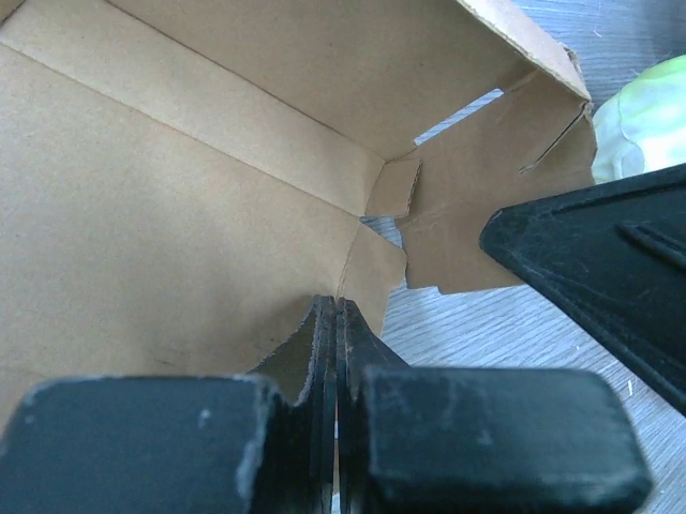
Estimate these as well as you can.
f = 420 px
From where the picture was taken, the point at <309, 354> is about 0.093 m away.
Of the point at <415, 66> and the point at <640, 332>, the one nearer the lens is the point at <640, 332>.
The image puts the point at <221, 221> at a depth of 0.141 m.
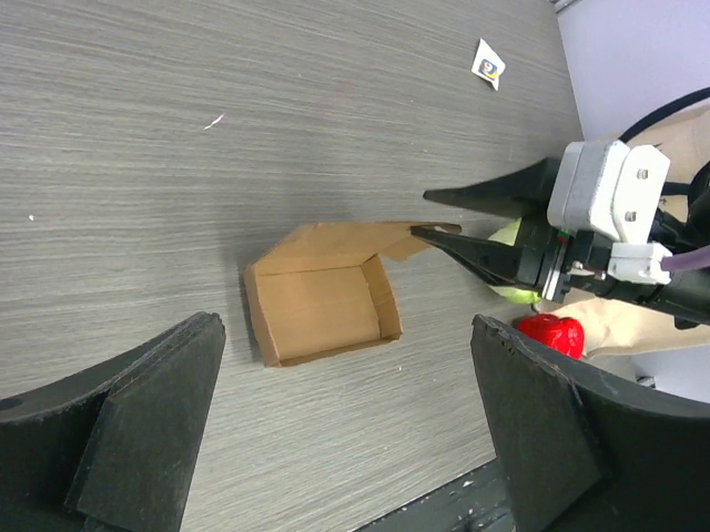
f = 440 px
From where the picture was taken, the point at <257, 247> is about 0.379 m away.
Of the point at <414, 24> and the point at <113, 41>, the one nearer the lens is the point at <113, 41>.
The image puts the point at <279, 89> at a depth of 0.420 m.
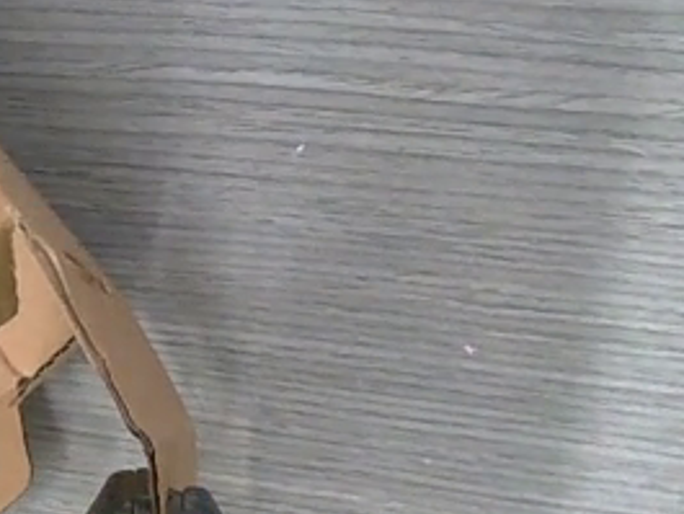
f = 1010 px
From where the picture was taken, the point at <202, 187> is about 0.212 m away.
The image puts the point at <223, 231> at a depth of 0.212 m.
